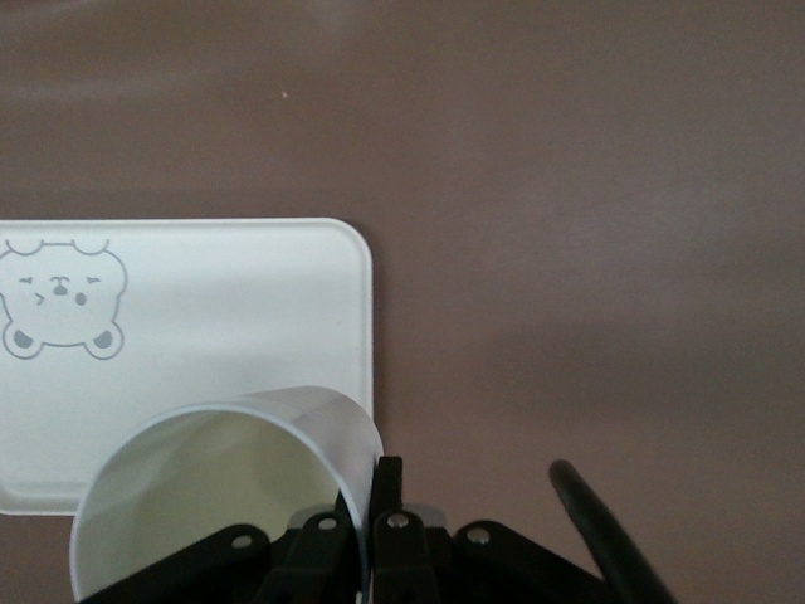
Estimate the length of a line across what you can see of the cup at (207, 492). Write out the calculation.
Real span: about 8.2 cm
Edge pixels: (85, 494), (368, 491)
Span in the image = sqrt((368 - 85)^2 + (494 - 491)^2) = 283 px
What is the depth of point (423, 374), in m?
0.357
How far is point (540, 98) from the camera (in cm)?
33.8
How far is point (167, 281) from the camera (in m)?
0.356
